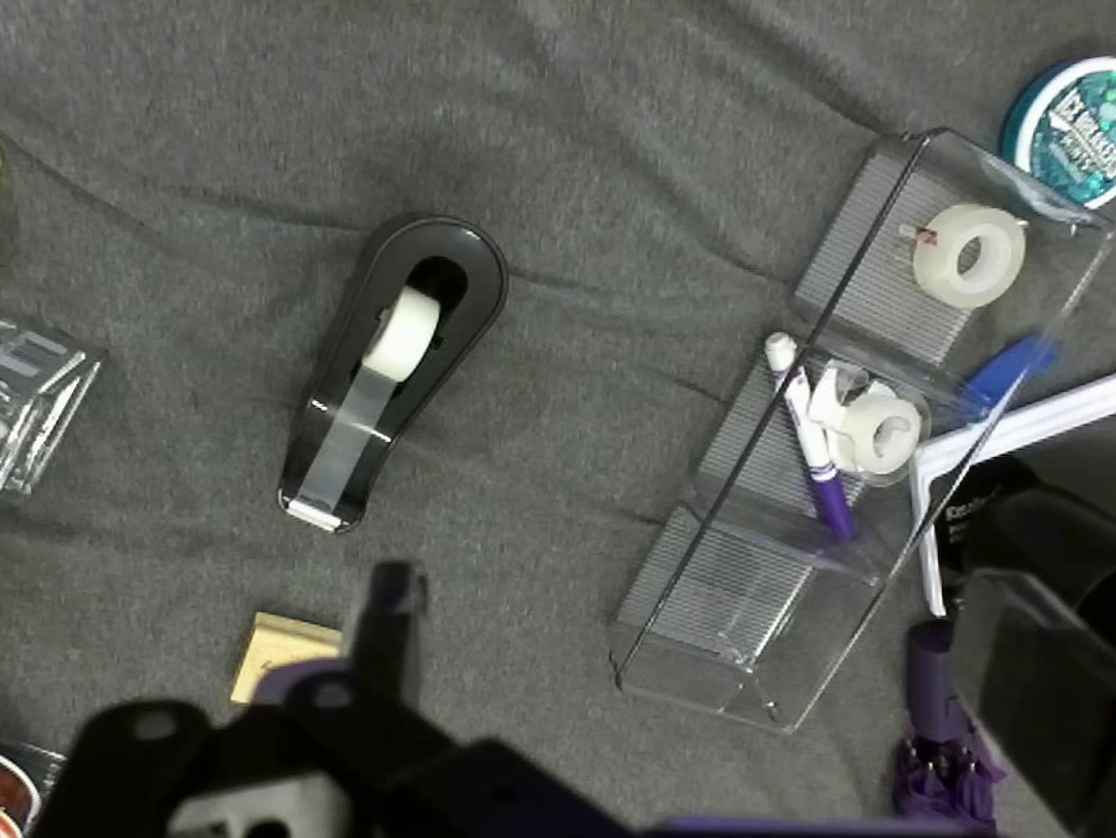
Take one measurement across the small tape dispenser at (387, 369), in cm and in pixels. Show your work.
True span ~ 16.1 cm
Endpoints: (311, 522), (461, 222)
Span in pixels = sqrt((461 - 311)**2 + (522 - 222)**2) = 335 px
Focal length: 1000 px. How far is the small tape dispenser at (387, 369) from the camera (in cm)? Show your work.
Distance from the camera = focal length * true span / span in pixels = 1000 * 16.1 / 335 = 48.1 cm
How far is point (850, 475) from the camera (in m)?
0.611
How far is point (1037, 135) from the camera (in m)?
0.521
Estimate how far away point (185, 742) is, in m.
0.105
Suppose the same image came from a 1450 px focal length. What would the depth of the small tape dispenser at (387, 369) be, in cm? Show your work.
Distance from the camera = focal length * true span / span in pixels = 1450 * 16.1 / 335 = 69.7 cm
